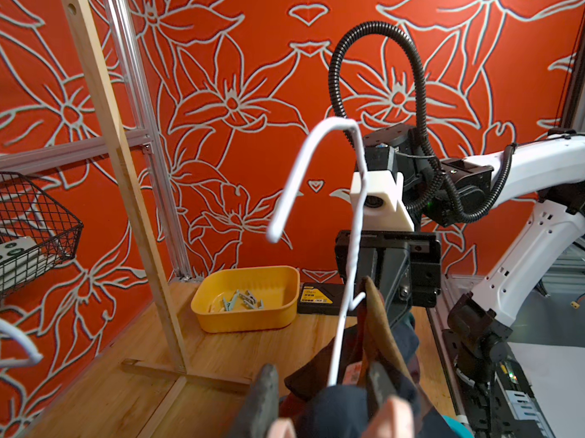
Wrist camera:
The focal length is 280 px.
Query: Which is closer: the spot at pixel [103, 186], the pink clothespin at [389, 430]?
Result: the pink clothespin at [389, 430]
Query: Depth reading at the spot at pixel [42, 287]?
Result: 0.583 m
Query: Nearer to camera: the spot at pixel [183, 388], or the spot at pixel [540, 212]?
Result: the spot at pixel [540, 212]
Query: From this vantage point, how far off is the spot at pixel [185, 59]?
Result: 0.727 m
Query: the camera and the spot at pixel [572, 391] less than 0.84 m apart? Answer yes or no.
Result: yes
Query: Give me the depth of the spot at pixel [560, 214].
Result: 0.375 m
